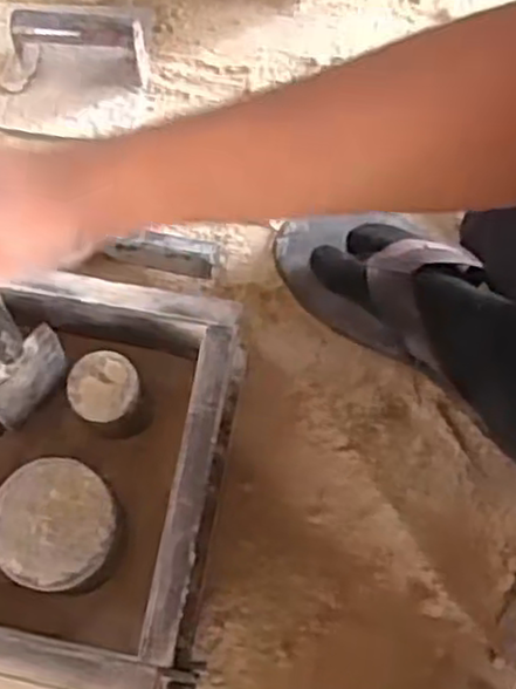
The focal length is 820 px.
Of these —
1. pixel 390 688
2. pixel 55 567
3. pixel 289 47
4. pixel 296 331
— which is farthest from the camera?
pixel 289 47

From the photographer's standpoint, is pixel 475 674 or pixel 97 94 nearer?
pixel 475 674

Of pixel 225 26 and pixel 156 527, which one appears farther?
pixel 225 26

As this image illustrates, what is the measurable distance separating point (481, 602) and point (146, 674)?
257 millimetres

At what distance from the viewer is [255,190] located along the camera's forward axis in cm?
34.3

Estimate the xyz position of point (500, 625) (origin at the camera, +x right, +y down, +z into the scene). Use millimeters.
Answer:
(162, 189, 592)

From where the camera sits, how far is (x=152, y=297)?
519mm

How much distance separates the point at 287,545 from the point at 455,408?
16.2 centimetres

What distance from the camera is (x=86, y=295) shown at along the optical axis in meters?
0.519

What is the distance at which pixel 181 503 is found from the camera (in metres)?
0.481

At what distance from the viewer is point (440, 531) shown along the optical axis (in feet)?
2.019

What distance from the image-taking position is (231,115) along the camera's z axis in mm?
335

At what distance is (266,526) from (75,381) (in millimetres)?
187

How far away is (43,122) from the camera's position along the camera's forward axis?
0.682 m

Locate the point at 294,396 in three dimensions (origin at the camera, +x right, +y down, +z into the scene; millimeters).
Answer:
(26, 39, 632)

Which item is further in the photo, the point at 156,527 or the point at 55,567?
the point at 156,527

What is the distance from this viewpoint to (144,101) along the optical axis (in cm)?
70.1

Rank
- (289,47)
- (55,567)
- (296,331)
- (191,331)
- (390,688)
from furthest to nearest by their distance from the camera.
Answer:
(289,47), (296,331), (390,688), (191,331), (55,567)

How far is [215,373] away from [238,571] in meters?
0.165

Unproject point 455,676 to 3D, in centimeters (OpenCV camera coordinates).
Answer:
(13.0, 22.1, 58.2)

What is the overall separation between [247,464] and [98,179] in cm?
32.9

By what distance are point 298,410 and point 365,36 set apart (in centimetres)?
35.7

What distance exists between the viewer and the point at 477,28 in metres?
0.345
